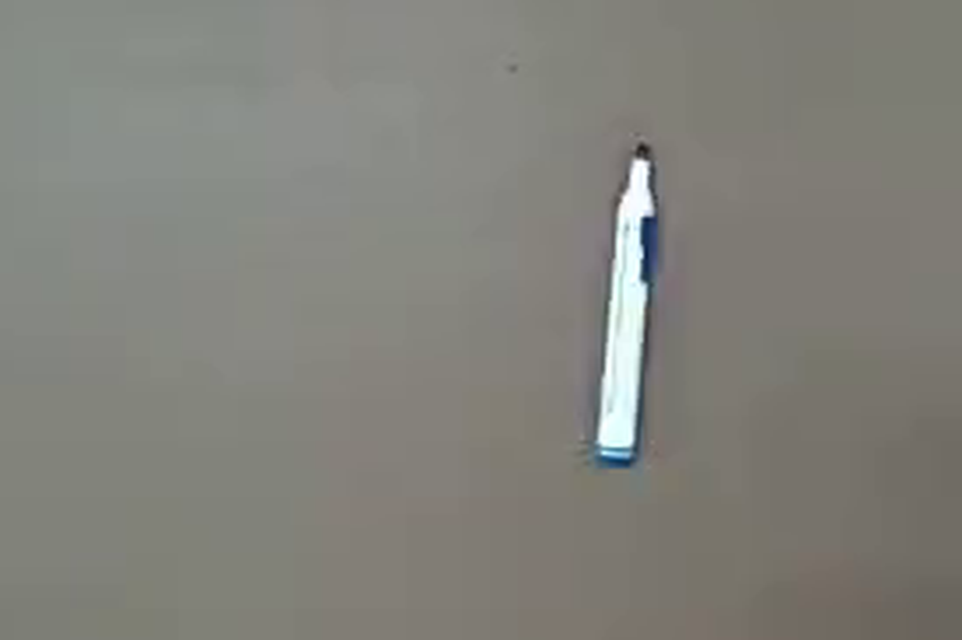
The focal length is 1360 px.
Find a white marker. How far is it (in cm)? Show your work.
Pixel: (634, 218)
Edge pixels: (614, 464), (644, 147)
Span in pixels = sqrt((644 - 614)^2 + (464 - 147)^2) = 318 px
Physical span: about 13.5 cm
Depth = focal length * physical span / span in pixels = 1360 * 13.5 / 318 = 57.7 cm
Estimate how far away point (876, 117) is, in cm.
57.4
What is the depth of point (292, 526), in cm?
60.0
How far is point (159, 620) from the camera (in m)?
0.607
